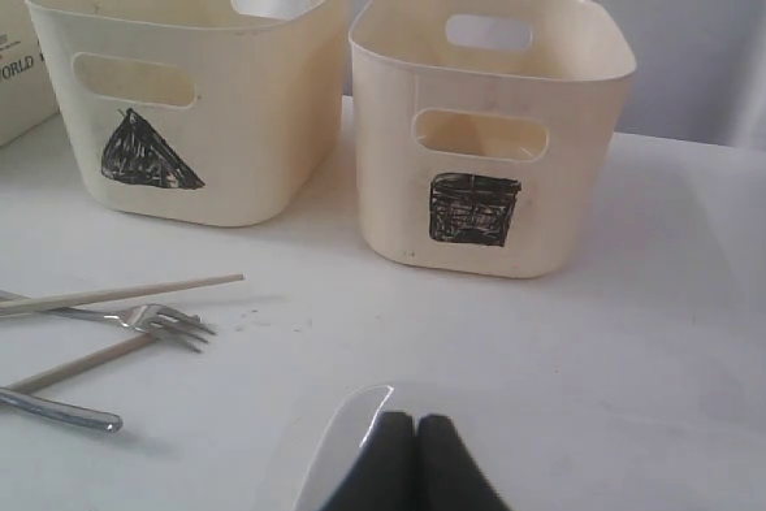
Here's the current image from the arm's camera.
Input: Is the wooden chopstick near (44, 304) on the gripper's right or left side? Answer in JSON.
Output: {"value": "left"}
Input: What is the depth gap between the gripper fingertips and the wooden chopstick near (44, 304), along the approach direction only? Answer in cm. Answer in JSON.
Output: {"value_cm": 27.3}
